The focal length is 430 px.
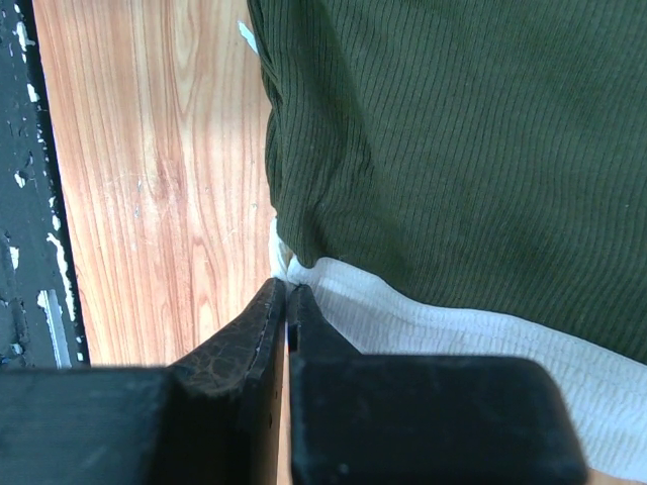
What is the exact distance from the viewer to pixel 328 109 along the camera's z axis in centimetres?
13.2

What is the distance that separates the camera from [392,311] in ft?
0.459

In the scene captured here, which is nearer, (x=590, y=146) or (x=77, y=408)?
(x=77, y=408)

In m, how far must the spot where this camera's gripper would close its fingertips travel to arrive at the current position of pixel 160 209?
0.066

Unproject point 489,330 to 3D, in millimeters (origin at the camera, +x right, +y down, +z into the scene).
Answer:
(50, 27, 133)

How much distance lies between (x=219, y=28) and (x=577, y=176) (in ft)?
0.390

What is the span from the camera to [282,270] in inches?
5.82

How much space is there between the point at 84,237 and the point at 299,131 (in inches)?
4.87

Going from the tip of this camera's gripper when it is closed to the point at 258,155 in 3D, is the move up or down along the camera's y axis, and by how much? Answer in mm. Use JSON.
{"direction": "up", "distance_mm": 48}

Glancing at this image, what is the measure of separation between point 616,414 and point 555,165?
73 millimetres

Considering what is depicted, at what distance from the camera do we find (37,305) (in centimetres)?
22.0

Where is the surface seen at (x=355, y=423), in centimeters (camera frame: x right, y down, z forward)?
(0.2, 1.3, 3.1)

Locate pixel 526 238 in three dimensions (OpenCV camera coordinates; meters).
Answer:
(0.057, -0.001, 0.125)

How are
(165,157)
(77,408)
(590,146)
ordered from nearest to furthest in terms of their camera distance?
(77,408) → (590,146) → (165,157)

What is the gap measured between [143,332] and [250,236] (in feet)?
0.256

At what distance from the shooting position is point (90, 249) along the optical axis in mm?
193

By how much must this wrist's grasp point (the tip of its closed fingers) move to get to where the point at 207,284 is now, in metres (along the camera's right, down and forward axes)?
(-0.035, 0.000, 0.025)

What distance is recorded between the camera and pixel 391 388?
33mm

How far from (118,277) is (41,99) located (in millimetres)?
85

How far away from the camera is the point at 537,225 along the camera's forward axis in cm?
12.3

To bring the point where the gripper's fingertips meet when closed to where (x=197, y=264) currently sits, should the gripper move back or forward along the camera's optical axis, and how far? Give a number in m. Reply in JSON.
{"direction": "forward", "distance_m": 0.024}

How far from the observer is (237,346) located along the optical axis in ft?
0.294

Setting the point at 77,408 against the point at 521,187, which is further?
the point at 521,187

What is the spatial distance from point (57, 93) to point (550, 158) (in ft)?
0.617

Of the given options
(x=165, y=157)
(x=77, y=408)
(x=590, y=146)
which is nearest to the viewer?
(x=77, y=408)

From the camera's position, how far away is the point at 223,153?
15.5cm

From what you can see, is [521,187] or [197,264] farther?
[197,264]
